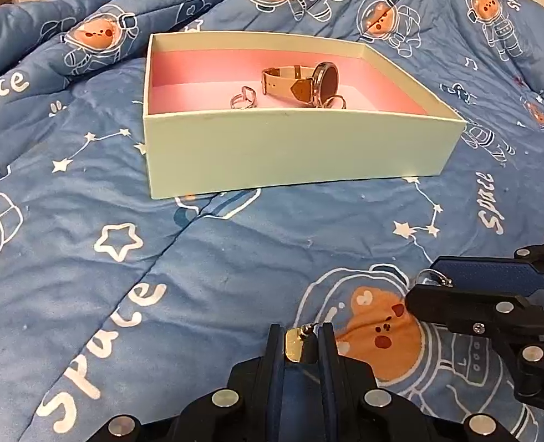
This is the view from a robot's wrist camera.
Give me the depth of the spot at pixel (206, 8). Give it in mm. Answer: 320 mm.
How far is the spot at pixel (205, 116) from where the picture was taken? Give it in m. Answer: 0.15 m.
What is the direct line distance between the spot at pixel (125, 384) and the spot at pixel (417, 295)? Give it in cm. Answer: 12 cm.
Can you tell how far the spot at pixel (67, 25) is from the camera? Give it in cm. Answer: 24 cm.
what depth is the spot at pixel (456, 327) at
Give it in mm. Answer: 115 mm.
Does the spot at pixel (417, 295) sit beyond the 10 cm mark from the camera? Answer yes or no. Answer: Yes.
